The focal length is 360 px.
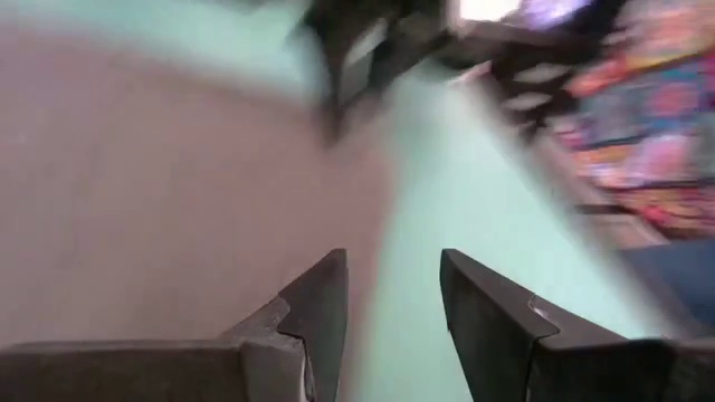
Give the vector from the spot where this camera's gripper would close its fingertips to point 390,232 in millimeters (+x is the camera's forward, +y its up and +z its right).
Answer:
(84, 4, 6)

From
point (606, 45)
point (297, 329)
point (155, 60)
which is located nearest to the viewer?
point (297, 329)

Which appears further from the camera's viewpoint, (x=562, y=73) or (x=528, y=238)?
(x=562, y=73)

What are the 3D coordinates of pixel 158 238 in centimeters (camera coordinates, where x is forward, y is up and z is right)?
(16.1, -1.5, -9.1)

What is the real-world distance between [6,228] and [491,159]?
279mm

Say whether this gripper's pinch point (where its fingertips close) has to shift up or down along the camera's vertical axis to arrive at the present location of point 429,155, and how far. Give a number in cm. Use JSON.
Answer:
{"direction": "up", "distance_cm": 5.4}

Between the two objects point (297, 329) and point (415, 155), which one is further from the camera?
point (415, 155)

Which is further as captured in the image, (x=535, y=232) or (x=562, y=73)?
(x=562, y=73)

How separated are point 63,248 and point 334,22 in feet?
0.612

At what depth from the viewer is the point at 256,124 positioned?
246mm

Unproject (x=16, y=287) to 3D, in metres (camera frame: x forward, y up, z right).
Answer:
(0.131, -0.030, -0.126)

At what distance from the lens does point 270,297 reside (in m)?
0.152

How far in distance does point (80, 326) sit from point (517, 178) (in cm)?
25.8

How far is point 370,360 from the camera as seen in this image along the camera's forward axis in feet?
0.460

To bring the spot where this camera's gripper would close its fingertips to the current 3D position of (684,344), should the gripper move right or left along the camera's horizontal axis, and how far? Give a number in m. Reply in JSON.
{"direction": "right", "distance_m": 0.022}

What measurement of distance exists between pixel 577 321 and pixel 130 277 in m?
0.154

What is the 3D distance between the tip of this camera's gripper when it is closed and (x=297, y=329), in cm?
5.2

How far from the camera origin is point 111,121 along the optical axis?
218mm

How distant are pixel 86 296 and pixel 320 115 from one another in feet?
0.604

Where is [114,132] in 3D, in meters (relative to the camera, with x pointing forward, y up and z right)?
(0.211, 0.043, -0.145)

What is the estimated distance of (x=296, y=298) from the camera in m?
0.074

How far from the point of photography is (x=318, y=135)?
249 mm

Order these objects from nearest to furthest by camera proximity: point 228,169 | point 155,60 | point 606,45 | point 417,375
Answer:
point 417,375, point 228,169, point 155,60, point 606,45

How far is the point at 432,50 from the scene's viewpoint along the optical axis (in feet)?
0.782

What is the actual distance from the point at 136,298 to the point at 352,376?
0.088m

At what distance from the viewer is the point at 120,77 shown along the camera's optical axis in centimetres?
25.7

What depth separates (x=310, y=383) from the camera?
0.202 feet
